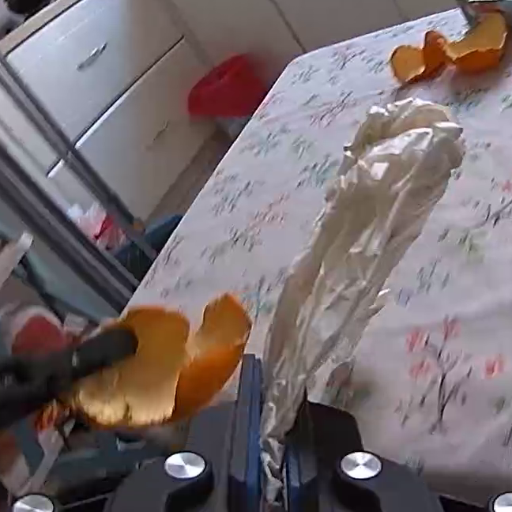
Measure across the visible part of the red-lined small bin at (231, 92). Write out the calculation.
True span ≈ 24.6 cm
Edges: (209, 118), (254, 59)
Span in the image = √((254 - 209)² + (118 - 59)²) = 74 px
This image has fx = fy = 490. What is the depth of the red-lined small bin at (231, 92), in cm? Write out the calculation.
Depth = focal length × true span / span in the image = 490 × 24.6 / 74 = 162.9 cm
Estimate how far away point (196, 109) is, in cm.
157.9
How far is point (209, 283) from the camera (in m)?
0.363
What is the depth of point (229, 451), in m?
0.087
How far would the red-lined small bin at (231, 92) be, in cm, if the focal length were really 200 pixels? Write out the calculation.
Depth = focal length × true span / span in the image = 200 × 24.6 / 74 = 66.5 cm
